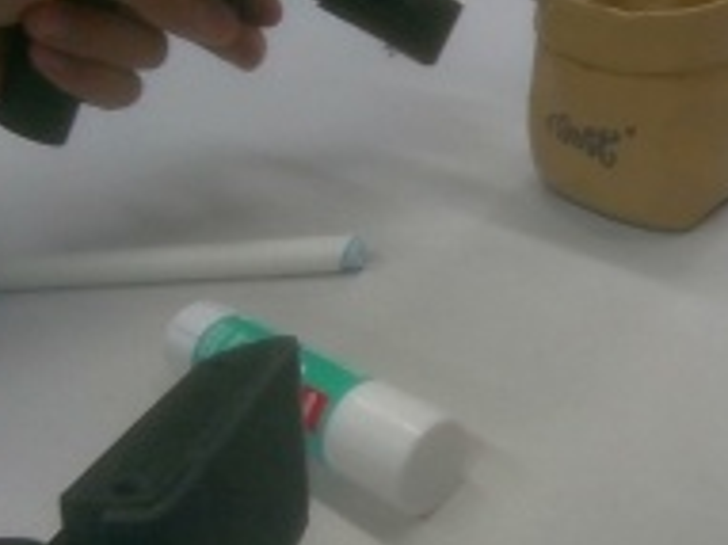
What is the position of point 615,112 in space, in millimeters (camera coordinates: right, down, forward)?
(81, -51, 260)

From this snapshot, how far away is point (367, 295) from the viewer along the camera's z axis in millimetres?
284

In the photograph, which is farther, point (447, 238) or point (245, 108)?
point (245, 108)

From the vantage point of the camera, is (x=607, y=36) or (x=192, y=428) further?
(x=607, y=36)

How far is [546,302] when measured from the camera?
10.22 inches

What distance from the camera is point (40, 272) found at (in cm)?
32.6

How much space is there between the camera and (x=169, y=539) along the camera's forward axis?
66 millimetres

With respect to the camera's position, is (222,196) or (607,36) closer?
(607,36)

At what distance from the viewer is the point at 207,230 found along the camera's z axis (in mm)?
341

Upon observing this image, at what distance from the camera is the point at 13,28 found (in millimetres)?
299

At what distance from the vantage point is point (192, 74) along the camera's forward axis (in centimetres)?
49.0

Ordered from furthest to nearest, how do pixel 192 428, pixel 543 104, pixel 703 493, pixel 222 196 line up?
pixel 222 196, pixel 543 104, pixel 703 493, pixel 192 428

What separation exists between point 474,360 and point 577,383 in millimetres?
33

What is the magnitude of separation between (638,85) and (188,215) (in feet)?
0.62

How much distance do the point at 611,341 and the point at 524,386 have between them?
32mm

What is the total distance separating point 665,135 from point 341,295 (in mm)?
119

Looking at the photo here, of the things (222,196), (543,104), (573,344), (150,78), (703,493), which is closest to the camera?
(703,493)

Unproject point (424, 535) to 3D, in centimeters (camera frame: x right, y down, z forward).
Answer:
(1.5, 6.3, 19.7)

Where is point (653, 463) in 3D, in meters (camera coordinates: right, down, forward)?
(0.073, 0.048, 0.197)

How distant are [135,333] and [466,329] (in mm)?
113

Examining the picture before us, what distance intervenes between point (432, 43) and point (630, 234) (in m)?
0.09

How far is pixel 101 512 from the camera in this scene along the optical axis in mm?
67

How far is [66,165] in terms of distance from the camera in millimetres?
416
